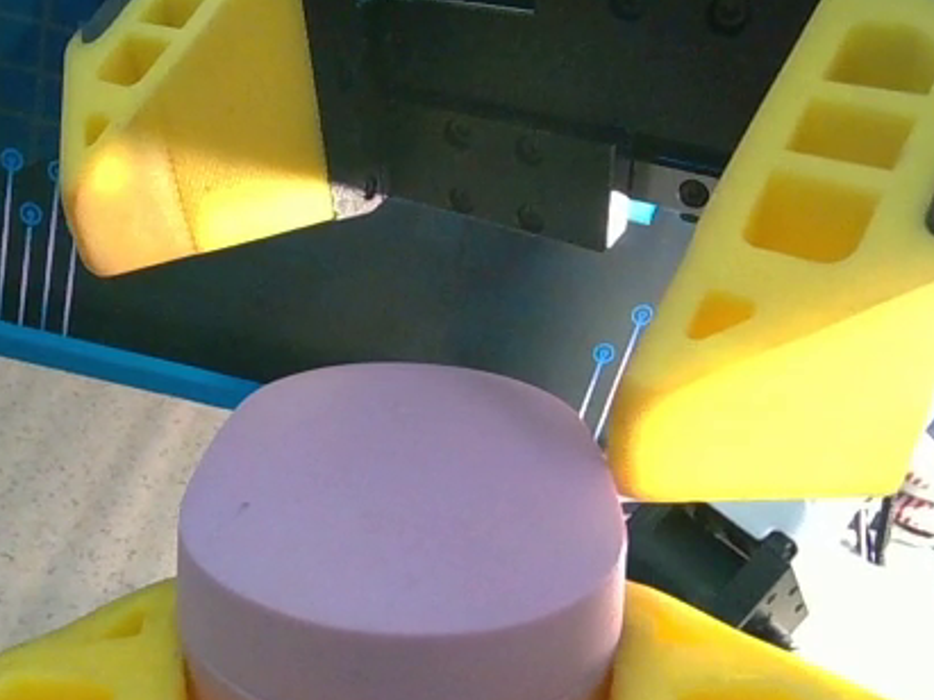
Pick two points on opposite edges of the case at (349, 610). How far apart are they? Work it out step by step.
Actual span ~ 3.6 cm
Opposite edges: (178, 610), (623, 610)
Span in pixels = 623 - 178 = 445 px
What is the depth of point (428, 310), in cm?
70.0
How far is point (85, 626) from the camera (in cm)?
7.7
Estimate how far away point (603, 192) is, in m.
0.163
